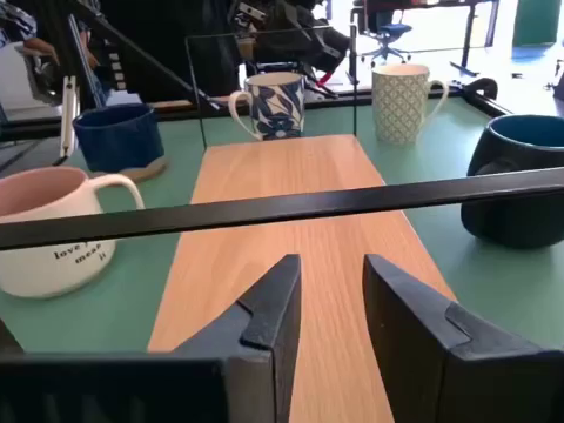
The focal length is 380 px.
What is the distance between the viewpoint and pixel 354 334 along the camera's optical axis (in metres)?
0.221

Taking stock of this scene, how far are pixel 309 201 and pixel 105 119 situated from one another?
0.618 meters

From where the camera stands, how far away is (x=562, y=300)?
0.916 ft

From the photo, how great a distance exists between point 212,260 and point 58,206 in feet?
0.449

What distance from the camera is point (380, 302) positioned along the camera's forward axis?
0.090 m

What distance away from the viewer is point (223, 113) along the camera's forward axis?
83.9cm

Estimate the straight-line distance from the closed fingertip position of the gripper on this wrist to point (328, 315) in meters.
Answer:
0.136

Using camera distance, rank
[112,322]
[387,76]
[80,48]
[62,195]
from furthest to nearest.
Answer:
[80,48], [387,76], [62,195], [112,322]

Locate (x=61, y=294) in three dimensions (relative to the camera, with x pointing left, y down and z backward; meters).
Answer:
(0.191, 0.072, -0.344)

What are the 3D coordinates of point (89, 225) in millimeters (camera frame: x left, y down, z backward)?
(57, 4, -116)

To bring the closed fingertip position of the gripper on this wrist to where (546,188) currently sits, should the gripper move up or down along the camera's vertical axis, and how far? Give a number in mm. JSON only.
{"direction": "up", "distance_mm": 26}

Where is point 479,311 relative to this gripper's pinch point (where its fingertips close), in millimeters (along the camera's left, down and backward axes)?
(-133, 58, -172)

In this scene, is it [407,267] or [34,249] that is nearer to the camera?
[407,267]

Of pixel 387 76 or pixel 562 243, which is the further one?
pixel 387 76

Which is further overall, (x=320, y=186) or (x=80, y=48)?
(x=80, y=48)

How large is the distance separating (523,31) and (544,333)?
5162mm

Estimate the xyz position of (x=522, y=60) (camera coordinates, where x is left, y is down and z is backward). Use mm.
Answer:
(-2720, -1710, -4117)

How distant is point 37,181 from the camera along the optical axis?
0.383m

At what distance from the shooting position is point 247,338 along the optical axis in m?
0.062

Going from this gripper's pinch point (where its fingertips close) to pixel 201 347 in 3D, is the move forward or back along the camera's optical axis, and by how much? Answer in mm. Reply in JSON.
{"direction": "back", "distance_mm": 48}

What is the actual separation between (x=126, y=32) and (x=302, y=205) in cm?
89.4

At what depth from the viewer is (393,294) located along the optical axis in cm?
8.2

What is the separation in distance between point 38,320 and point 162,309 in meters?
0.137

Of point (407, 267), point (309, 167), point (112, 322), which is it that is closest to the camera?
point (407, 267)

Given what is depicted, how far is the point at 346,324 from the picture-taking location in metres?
0.228

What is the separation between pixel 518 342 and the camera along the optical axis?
5.9 centimetres

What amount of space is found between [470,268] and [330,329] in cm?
16.6
